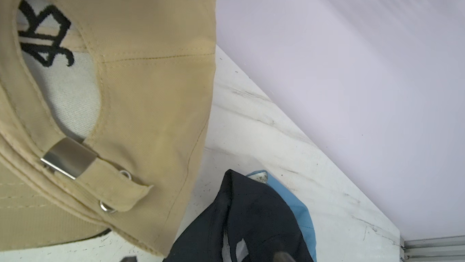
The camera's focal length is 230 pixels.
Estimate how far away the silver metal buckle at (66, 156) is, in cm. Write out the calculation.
Real span ≈ 2.1 cm
Edges: (52, 147), (86, 169)
Apparent span = sqrt((86 - 52)^2 + (169 - 147)^2) = 40 px
Distance = focal length * real span / apparent span = 230 * 2.1 / 40 = 12.1 cm
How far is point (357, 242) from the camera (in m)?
0.465
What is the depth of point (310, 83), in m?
0.480
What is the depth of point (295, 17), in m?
0.429
